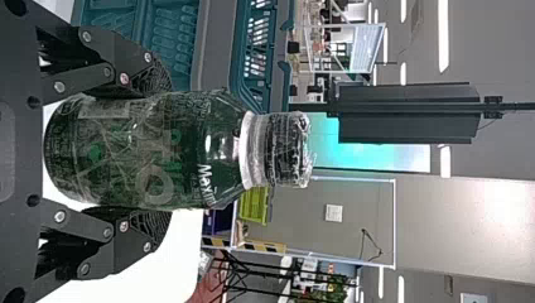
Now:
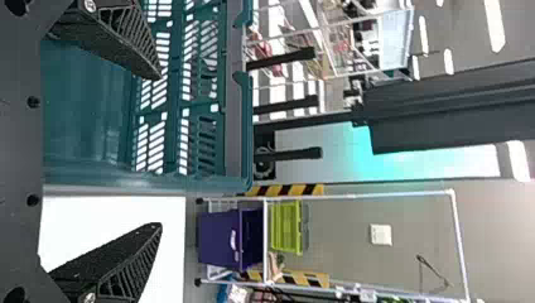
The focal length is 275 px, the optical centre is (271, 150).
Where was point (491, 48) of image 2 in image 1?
[438, 68]
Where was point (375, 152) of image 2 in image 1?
[340, 141]
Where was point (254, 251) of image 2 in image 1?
[223, 220]
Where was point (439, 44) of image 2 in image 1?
[397, 57]
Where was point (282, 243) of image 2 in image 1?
[249, 213]
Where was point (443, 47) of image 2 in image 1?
[401, 60]
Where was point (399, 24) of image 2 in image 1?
[371, 35]
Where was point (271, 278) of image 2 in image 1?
[236, 243]
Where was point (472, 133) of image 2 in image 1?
[416, 133]
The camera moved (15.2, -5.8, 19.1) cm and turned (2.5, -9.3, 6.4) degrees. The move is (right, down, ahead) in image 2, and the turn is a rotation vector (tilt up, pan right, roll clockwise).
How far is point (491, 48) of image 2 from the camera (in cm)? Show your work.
Match in image 1: (438, 68)
Lens distortion: small
Without the rotation = (438, 68) rotated by (-2.5, 9.3, -6.4) degrees = (492, 49)
Shift in x = 492 - 491 = 1 px, too small to triangulate
Estimated depth ≈ 362.1 cm
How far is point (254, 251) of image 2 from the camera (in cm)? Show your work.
Match in image 1: (223, 220)
Lens distortion: small
Without the rotation = (223, 220) rotated by (-2.5, 9.3, -6.4) degrees = (276, 234)
Shift in x = 276 - 254 = 22 px
Pixels from centre = 276 - 271 = 5 px
Depth = (focal length × move right - pixels from centre × move ahead) / shift = (275 × 15.2 - 5 × 19.1) / 22 = (4180 - 95.5) / 22 = 4084.5 / 22 = 185.7 cm
